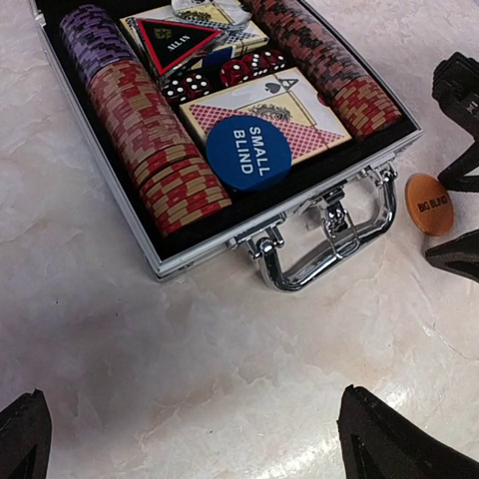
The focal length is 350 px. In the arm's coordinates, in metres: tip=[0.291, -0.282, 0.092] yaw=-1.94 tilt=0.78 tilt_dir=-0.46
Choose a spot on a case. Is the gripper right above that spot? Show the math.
Case: pixel (248, 225)
Where the gripper would land: (179, 388)
Gap right in the image ≈ 0.034 m
Gap up in the image ≈ 0.079 m
Image right, in the arm's axes = (cos(yaw), sin(yaw)) = (cos(-1.94), sin(-1.94)) = (-0.361, -0.933)
Image up, in the arm's axes = (-sin(yaw), cos(yaw)) = (0.933, -0.361)
Move = gap right × image right + gap up × image up = 0.034 × (-0.361, -0.933) + 0.079 × (0.933, -0.361) = (0.061, -0.060) m
New position = tip + move = (0.291, -0.282) + (0.061, -0.060) = (0.352, -0.342) m
Distance to move = √(0.061² + (-0.060)²) = 0.086 m
Lined up (within 0.02 m)? 0.086 ≥ 0.02, so no
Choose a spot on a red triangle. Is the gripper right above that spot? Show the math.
Red triangle: pixel (206, 34)
Where the gripper would land: (179, 388)
Gap right in the image ≈ 0.018 m
Gap up in the image ≈ 0.213 m
Image right, in the arm's axes = (cos(yaw), sin(yaw)) = (cos(-1.94), sin(-1.94)) = (-0.361, -0.933)
Image up, in the arm's axes = (-sin(yaw), cos(yaw)) = (0.933, -0.361)
Move = gap right × image right + gap up × image up = 0.018 × (-0.361, -0.933) + 0.213 × (0.933, -0.361) = (0.192, -0.094) m
New position = tip + move = (0.291, -0.282) + (0.192, -0.094) = (0.483, -0.376) m
Distance to move = √(0.192² + (-0.094)²) = 0.214 m
Lined up (within 0.02 m)? 0.214 ≥ 0.02, so no
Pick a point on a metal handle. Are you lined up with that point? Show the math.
Metal handle: pixel (348, 239)
Where the gripper would land: (179, 388)
Gap right in the image ≈ 0.098 m
Gap up in the image ≈ 0.077 m
Image right, in the arm's axes = (cos(yaw), sin(yaw)) = (cos(-1.94), sin(-1.94)) = (-0.361, -0.933)
Image up, in the arm's axes = (-sin(yaw), cos(yaw)) = (0.933, -0.361)
Move = gap right × image right + gap up × image up = 0.098 × (-0.361, -0.933) + 0.077 × (0.933, -0.361) = (0.036, -0.119) m
New position = tip + move = (0.291, -0.282) + (0.036, -0.119) = (0.327, -0.401) m
Distance to move = √(0.036² + (-0.119)²) = 0.124 m
Lined up (within 0.02 m)? 0.124 ≥ 0.02, so no
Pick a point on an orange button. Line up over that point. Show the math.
Orange button: pixel (430, 207)
Where the gripper would land: (179, 388)
Gap right in the image ≈ 0.186 m
Gap up in the image ≈ 0.106 m
Image right, in the arm's axes = (cos(yaw), sin(yaw)) = (cos(-1.94), sin(-1.94)) = (-0.361, -0.933)
Image up, in the arm's axes = (-sin(yaw), cos(yaw)) = (0.933, -0.361)
Move = gap right × image right + gap up × image up = 0.186 × (-0.361, -0.933) + 0.106 × (0.933, -0.361) = (0.032, -0.212) m
New position = tip + move = (0.291, -0.282) + (0.032, -0.212) = (0.323, -0.494) m
Distance to move = √(0.032² + (-0.212)²) = 0.214 m
Lined up before moving (within 0.02 m)? 0.214 ≥ 0.02, so no
